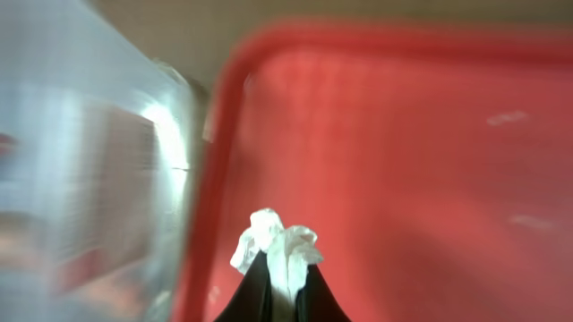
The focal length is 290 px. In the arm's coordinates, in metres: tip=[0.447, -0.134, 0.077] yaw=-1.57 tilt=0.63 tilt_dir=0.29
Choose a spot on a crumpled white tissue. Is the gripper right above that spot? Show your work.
Crumpled white tissue: at (278, 236)
Where the gripper would land: (311, 237)
Error right in the image ≈ -0.001 m
Error up in the image ≈ 0.009 m
Image right, in the arm's axes = (cos(yaw), sin(yaw)) = (cos(-1.57), sin(-1.57)) = (0.001, -1.000)
Image up, in the arm's axes = (-sin(yaw), cos(yaw)) = (1.000, 0.001)
Move = error right × image right + error up × image up = -0.001 × (0.001, -1.000) + 0.009 × (1.000, 0.001) = (0.009, 0.001) m
Goal = tip + move = (0.447, -0.134) + (0.009, 0.001) = (0.456, -0.133) m
Distance to move = √(0.009² + 0.001²) = 0.009 m
Lined up (within 0.02 m)? 0.009 < 0.02, so yes
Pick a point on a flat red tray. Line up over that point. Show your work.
Flat red tray: at (403, 134)
Where the gripper would land: (311, 237)
Error right in the image ≈ 0.054 m
Error up in the image ≈ 0.060 m
Image right, in the arm's axes = (cos(yaw), sin(yaw)) = (cos(-1.57), sin(-1.57)) = (0.001, -1.000)
Image up, in the arm's axes = (-sin(yaw), cos(yaw)) = (1.000, 0.001)
Move = error right × image right + error up × image up = 0.054 × (0.001, -1.000) + 0.060 × (1.000, 0.001) = (0.060, -0.054) m
Goal = tip + move = (0.447, -0.134) + (0.060, -0.054) = (0.507, -0.188) m
Distance to move = √(0.060² + (-0.054)²) = 0.081 m
Lined up before the move (within 0.02 m)? 0.081 ≥ 0.02, so no
